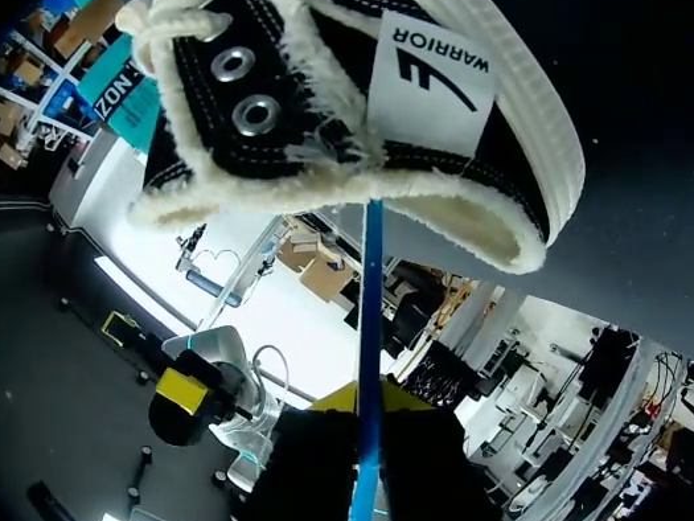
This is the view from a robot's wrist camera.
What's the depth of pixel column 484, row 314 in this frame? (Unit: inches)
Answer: about 69.1 inches
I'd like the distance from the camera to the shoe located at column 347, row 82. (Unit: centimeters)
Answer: about 5.6 centimeters
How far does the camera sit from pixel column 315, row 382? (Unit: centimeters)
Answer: about 348.8 centimeters
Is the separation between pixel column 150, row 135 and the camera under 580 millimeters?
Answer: yes
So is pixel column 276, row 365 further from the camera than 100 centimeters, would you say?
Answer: yes
